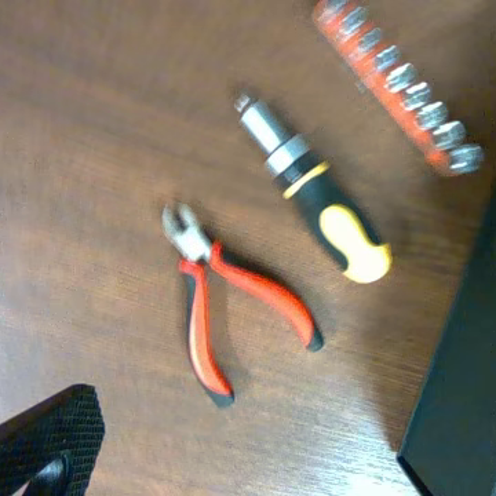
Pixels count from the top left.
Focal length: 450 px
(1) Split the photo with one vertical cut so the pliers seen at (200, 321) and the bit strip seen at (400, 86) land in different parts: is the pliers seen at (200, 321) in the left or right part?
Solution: Left
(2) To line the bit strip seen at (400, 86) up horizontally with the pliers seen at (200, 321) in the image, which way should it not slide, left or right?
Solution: Right
